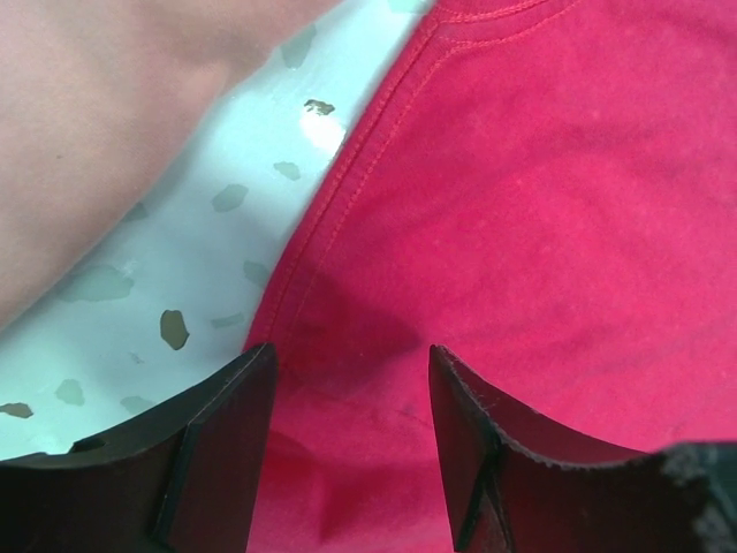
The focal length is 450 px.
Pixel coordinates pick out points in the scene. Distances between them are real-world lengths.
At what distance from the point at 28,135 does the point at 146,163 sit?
22mm

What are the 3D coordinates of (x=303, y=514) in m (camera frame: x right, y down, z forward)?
(-0.030, 0.095, 0.182)

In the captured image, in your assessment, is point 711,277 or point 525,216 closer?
point 525,216

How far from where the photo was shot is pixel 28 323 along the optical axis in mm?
130

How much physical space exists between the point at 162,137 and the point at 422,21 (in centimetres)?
8.8

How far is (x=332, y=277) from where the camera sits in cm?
15.4

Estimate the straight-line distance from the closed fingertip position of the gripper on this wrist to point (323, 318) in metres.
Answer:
0.02

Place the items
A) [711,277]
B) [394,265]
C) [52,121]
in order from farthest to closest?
1. [711,277]
2. [394,265]
3. [52,121]

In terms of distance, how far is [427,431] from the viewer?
18.6 cm

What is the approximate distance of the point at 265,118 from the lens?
0.438ft

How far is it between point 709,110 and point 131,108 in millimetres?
215

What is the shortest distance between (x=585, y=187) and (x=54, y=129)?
17.2 cm

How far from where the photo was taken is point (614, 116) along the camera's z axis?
0.17 metres

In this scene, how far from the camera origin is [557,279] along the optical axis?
0.615 ft

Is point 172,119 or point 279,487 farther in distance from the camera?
point 279,487

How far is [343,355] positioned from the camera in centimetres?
16.4

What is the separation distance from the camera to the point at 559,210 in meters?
0.18

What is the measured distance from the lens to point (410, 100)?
0.476 feet

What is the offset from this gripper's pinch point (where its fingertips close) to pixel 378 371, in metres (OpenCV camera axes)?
(0.009, 0.010, 0.022)

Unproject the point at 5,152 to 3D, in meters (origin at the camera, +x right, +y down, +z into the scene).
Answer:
(-0.075, -0.026, 0.090)

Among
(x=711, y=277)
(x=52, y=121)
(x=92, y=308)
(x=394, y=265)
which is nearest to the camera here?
(x=52, y=121)

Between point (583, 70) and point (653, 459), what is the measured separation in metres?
0.16

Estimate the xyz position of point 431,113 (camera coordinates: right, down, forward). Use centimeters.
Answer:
(1.8, -5.5, 14.8)

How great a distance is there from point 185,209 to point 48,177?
0.138 ft

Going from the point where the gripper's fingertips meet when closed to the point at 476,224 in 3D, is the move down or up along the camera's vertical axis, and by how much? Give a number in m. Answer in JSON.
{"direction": "up", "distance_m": 0.045}

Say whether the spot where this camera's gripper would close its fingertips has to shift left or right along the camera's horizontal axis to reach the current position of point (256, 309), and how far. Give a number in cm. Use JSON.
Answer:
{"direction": "left", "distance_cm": 3.2}

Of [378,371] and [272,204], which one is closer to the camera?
[272,204]
